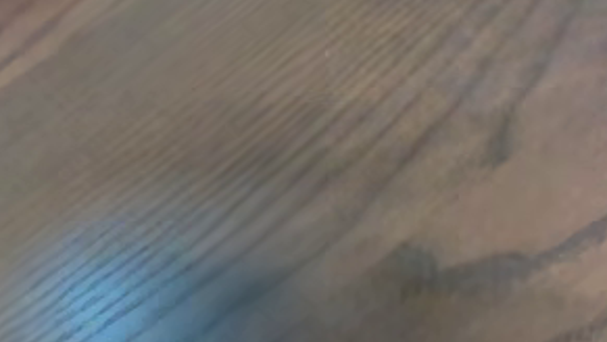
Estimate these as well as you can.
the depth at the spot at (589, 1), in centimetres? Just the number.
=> 29
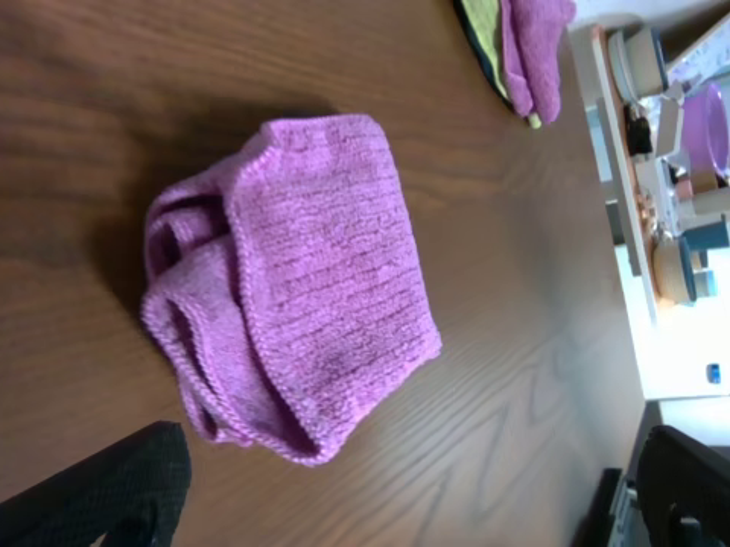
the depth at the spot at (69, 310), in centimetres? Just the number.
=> 17
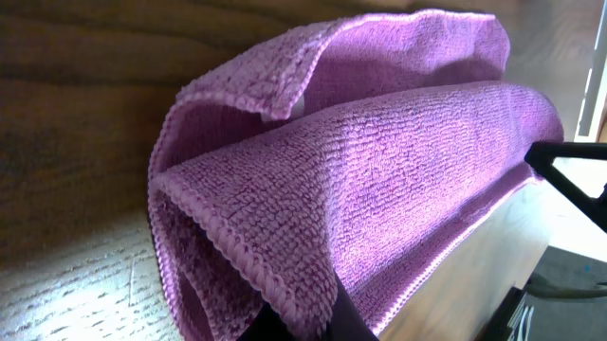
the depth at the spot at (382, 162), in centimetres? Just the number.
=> 13
